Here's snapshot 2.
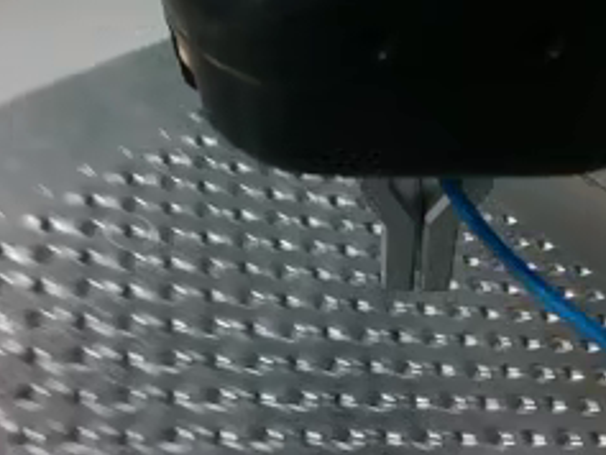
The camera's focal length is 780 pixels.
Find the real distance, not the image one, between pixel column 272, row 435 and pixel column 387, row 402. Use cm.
4.6 cm
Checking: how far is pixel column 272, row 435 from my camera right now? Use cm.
25.2 cm
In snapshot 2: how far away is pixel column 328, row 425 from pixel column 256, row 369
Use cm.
3.2 cm
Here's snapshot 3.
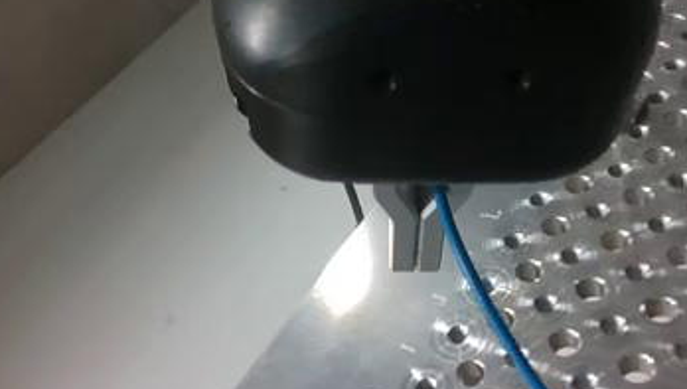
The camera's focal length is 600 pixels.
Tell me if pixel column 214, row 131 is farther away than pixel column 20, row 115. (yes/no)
no
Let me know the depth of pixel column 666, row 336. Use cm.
15.8 cm
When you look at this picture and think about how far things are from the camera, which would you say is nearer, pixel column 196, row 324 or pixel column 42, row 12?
pixel column 196, row 324
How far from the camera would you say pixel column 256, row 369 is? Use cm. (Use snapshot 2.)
27.0 cm
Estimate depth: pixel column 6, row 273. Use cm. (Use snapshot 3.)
166.8 cm
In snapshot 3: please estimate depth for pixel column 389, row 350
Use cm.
18.9 cm
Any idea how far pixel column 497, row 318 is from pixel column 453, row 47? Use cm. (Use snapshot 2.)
25.0 cm
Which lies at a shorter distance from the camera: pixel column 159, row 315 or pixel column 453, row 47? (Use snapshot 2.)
pixel column 453, row 47
